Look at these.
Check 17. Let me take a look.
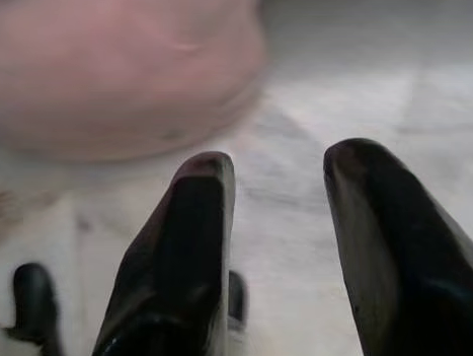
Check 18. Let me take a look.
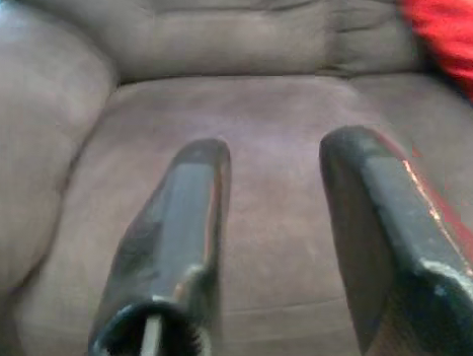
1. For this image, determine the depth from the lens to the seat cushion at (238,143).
55.7 centimetres
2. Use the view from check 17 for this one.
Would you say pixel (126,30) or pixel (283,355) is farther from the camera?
pixel (283,355)
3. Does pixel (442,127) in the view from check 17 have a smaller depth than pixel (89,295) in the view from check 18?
nope
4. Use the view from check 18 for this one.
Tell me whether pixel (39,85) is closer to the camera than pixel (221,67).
yep
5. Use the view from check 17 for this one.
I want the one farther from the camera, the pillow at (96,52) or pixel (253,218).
pixel (253,218)
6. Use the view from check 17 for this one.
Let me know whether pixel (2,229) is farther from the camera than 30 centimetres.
yep
